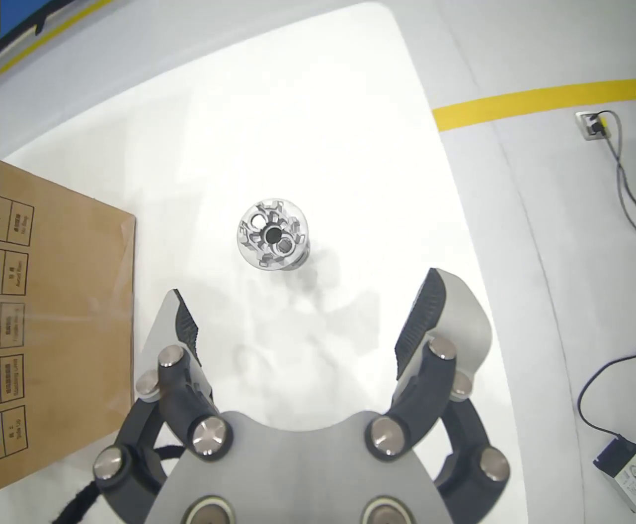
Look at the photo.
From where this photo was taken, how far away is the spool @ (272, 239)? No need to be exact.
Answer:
192 millimetres
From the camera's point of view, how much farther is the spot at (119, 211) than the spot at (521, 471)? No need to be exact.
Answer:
78 millimetres
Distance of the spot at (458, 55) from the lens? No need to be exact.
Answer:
902 millimetres
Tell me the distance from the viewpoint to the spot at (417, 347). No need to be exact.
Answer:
82 millimetres
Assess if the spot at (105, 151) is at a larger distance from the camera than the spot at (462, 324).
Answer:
yep
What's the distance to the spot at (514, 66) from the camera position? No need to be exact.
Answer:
859 millimetres
